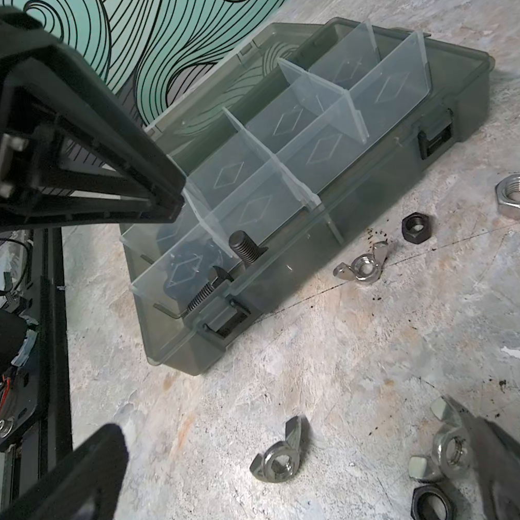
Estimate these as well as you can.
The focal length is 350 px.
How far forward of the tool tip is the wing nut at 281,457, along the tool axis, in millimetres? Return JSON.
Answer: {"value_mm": 65}
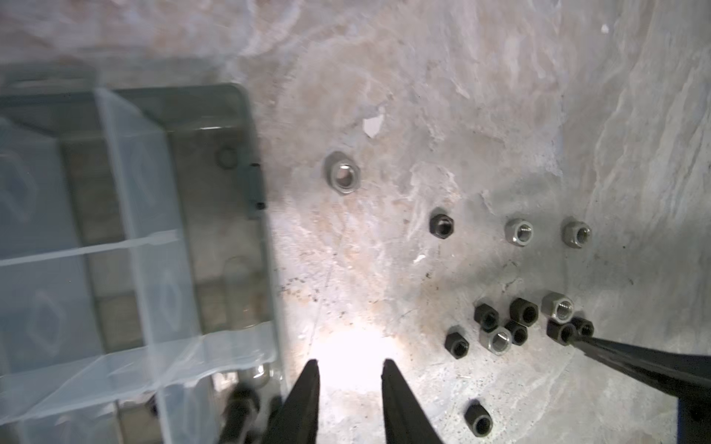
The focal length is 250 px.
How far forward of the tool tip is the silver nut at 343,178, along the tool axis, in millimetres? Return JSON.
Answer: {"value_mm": 131}
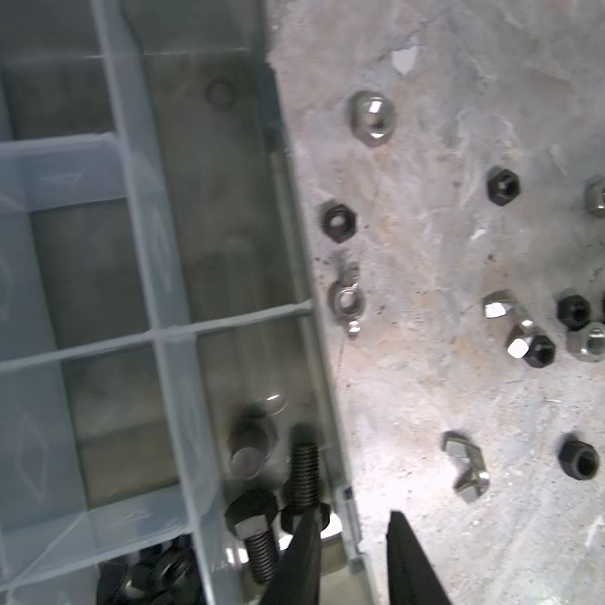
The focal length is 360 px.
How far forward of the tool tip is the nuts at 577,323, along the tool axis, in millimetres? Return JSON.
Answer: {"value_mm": 145}
